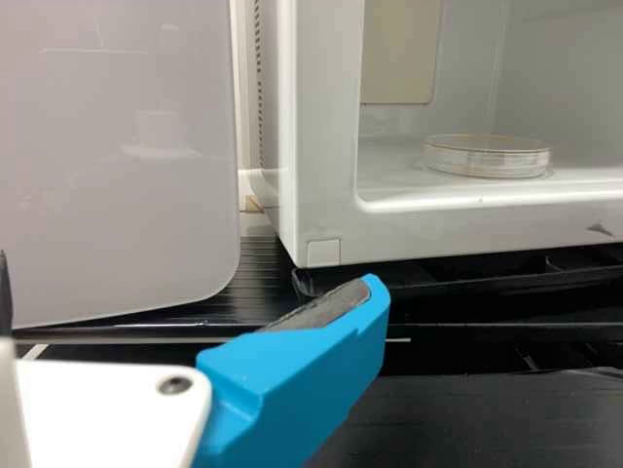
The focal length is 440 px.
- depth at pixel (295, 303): 25.9cm
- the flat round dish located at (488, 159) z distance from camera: 30.1cm
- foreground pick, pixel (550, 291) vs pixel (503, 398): Pixel (503, 398)
